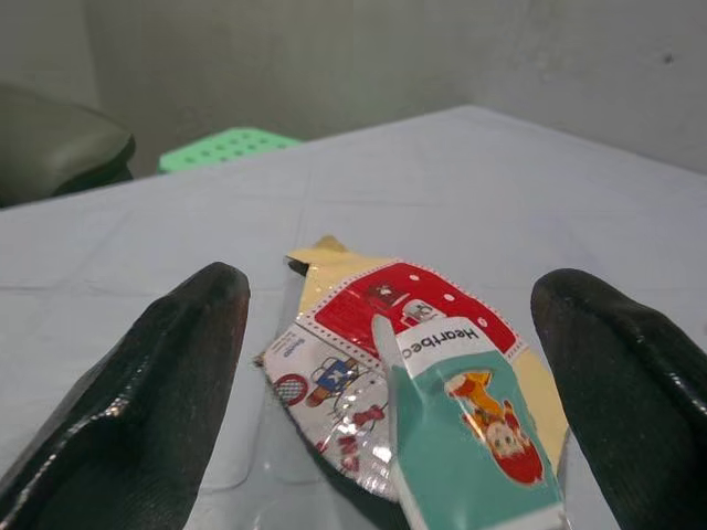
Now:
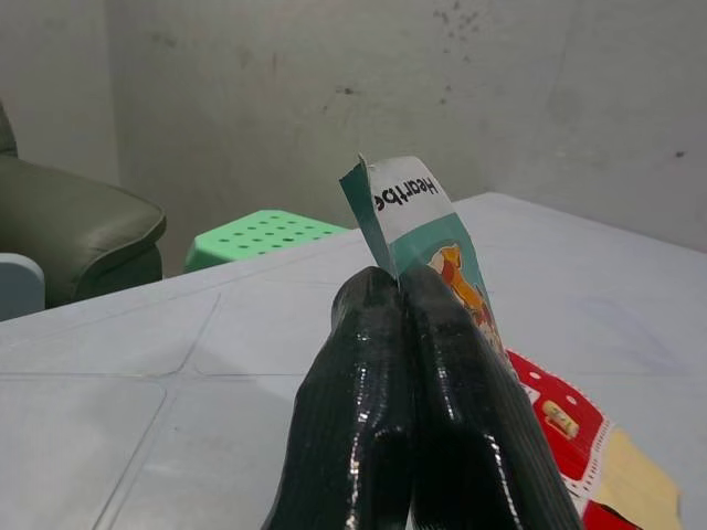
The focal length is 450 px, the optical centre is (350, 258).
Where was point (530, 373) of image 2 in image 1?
[410, 276]
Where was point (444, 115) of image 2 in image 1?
[419, 20]
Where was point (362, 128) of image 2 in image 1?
[334, 37]
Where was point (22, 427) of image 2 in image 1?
out of view
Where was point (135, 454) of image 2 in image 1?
out of view
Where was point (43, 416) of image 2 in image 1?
out of view
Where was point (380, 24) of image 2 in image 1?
out of view
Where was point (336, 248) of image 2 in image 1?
[269, 163]
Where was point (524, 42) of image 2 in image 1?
out of view
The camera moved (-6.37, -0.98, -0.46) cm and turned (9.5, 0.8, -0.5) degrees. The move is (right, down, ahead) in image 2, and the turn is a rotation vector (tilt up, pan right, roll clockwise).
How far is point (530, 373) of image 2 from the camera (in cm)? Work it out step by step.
Same point in image 1: (410, 276)
Lens distortion: small
With the camera's turn undone = (410, 276) rotated by (-9.5, -0.8, 0.5) degrees = (404, 352)
Parallax in x = 404 − 530 = -126 px
Pixels from centre = 404 − 350 = 54 px
Depth = (focal length × move right − pixels from centre × move ahead) ÷ parallax = (450 × (-6.37) − 54 × (-0.46)) ÷ (-126) = (-2866.5 − (-24.84)) ÷ (-126) = -2841.66 ÷ (-126) = 22.6 cm
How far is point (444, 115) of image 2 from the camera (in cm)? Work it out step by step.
Same point in image 1: (419, 20)
Lens distortion: small
With the camera's turn undone = (419, 20) rotated by (-9.5, -0.8, 0.5) degrees = (410, 109)
Parallax in x = 410 − 444 = -34 px
Pixels from centre = 410 − 350 = 60 px
Depth = (focal length × move right − pixels from centre × move ahead) ÷ parallax = (450 × (-6.37) − 60 × (-0.46)) ÷ (-34) = (-2866.5 − (-27.6)) ÷ (-34) = -2838.9 ÷ (-34) = 83.5 cm
